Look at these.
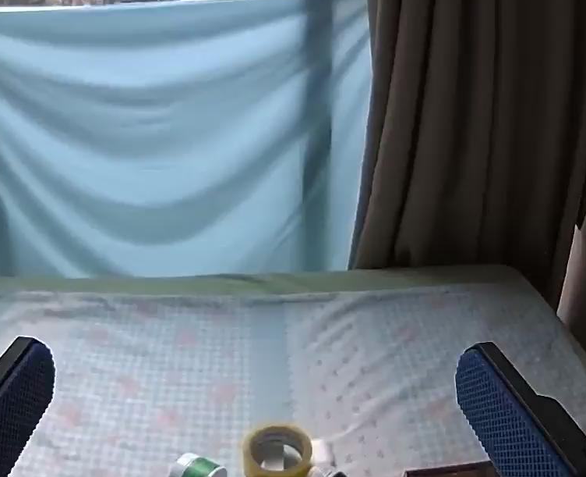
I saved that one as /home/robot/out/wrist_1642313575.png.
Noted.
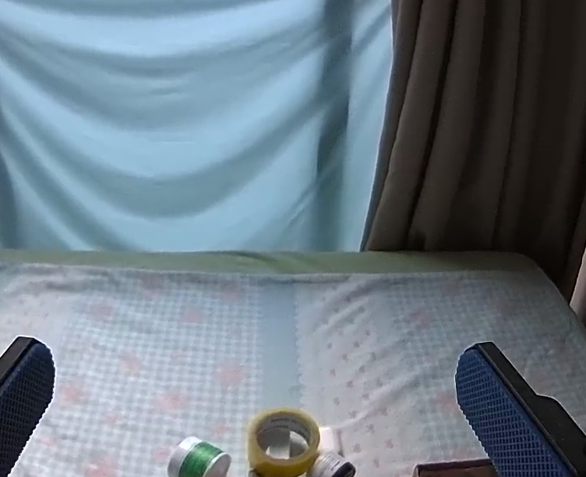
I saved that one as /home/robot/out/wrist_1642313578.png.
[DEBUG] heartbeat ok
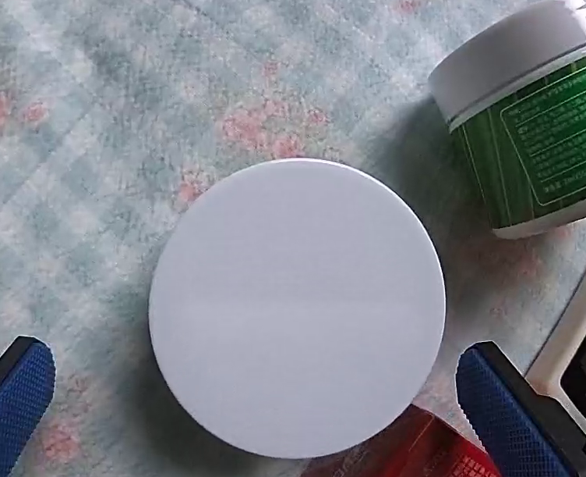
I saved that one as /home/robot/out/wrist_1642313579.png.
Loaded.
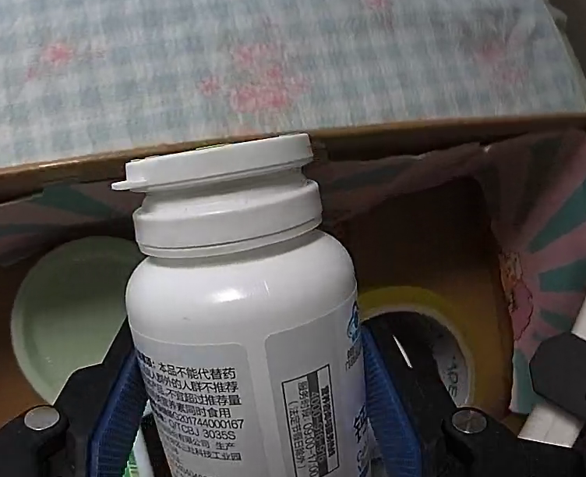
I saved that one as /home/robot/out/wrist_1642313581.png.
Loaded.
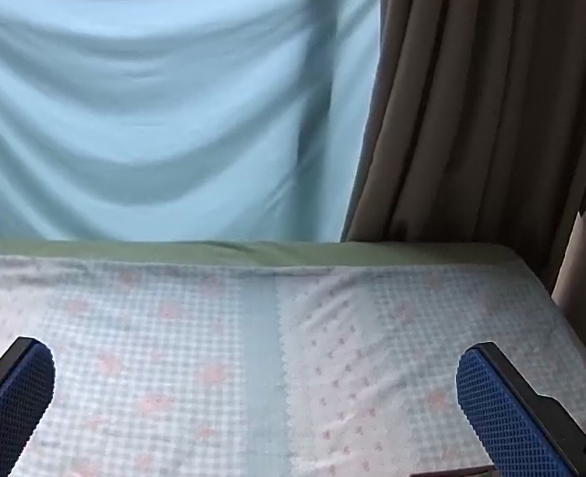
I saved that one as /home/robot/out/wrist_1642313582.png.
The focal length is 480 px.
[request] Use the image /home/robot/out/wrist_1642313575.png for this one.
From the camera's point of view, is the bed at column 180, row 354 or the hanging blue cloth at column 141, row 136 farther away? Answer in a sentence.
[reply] That's the hanging blue cloth.
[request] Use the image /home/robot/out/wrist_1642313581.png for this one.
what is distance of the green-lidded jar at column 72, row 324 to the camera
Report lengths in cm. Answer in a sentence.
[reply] That's 15.6 cm.
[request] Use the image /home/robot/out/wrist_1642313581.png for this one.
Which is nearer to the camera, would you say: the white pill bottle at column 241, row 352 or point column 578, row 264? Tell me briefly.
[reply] Going with the white pill bottle at column 241, row 352.
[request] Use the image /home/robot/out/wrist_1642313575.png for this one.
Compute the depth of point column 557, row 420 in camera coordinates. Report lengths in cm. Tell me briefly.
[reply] Approximately 8.4 cm.
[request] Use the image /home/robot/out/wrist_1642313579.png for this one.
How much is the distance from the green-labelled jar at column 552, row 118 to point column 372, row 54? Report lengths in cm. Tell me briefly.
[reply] Best guess: 7.0 cm.
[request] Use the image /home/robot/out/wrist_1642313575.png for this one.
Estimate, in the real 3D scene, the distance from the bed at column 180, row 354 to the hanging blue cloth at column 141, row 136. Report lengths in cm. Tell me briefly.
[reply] Somewhere around 57.9 cm.
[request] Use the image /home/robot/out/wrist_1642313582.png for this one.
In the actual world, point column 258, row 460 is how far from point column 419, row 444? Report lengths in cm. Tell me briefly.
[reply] About 23.3 cm apart.
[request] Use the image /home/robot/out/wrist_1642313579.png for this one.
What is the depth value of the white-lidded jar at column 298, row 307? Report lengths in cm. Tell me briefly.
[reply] 10.2 cm.
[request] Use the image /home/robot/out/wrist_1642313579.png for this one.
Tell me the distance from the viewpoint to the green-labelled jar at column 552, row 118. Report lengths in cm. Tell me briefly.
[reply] 10.6 cm from the camera.
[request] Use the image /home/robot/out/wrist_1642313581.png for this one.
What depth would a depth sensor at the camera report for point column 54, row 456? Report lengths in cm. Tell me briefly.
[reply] Maybe 7.0 cm.
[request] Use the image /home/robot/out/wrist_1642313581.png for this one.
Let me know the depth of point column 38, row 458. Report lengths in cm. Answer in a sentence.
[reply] I'd estimate 6.5 cm.
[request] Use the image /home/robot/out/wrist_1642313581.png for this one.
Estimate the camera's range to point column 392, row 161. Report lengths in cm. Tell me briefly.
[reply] Around 15.0 cm.
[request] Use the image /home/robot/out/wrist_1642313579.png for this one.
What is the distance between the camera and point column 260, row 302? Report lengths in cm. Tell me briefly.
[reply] 10.1 cm.
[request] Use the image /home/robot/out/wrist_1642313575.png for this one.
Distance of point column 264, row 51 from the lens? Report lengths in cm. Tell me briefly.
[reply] About 108.6 cm.
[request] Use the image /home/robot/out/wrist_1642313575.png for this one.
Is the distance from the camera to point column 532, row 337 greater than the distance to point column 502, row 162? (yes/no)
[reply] no
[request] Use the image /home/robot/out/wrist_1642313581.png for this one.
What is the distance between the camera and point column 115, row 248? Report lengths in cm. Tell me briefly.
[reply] 16.4 cm.
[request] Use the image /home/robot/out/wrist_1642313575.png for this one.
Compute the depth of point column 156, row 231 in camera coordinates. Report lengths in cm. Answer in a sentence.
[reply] The depth is 126.6 cm.
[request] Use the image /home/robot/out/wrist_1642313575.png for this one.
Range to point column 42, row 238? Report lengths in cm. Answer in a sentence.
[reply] Point column 42, row 238 sits about 124.9 cm away.
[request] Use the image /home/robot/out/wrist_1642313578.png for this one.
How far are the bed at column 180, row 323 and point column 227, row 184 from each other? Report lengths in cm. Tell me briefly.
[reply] ~46.9 cm
